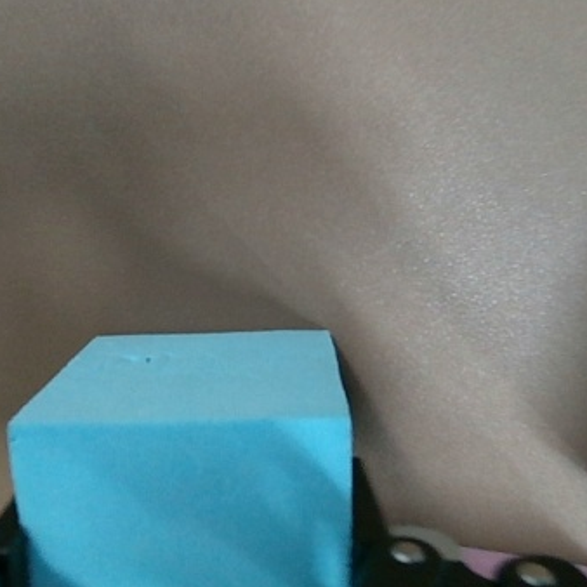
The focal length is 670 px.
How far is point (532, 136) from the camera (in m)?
0.162
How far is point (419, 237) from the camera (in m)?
0.167
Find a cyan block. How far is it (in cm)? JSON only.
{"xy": [181, 464], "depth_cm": 11.8}
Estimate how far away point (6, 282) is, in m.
0.177
